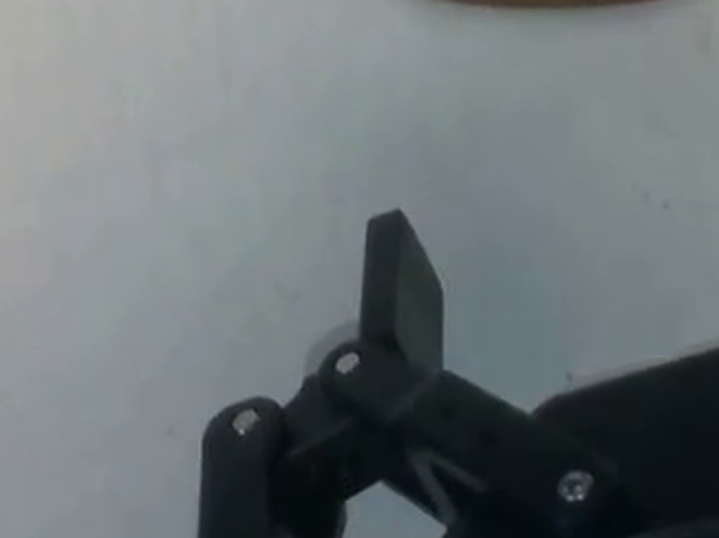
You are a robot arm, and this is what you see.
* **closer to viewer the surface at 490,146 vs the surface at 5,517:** The surface at 490,146.
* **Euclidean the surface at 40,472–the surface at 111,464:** 2.6 centimetres.
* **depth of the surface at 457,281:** 40.8 centimetres.
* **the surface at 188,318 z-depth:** 43.0 centimetres.
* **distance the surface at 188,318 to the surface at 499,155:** 11.6 centimetres.
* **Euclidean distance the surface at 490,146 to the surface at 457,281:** 4.7 centimetres.
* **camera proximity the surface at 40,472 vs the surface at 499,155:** The surface at 499,155.
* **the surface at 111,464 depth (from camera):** 46.8 centimetres.
